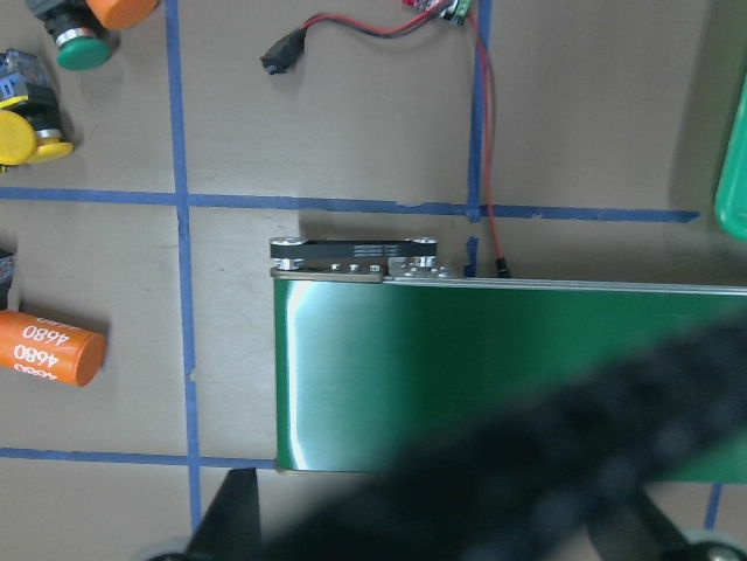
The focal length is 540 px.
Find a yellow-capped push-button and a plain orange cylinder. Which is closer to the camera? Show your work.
Yellow-capped push-button: pixel (16, 133), depth ≈ 39.1 cm
Plain orange cylinder: pixel (48, 350), depth ≈ 43.1 cm
Compare the depths: 39.1 < 43.1
Answer: yellow-capped push-button
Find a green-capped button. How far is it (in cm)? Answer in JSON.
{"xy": [84, 53], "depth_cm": 40.5}
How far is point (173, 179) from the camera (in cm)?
44.2
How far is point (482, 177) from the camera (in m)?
0.437
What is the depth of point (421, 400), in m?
0.401
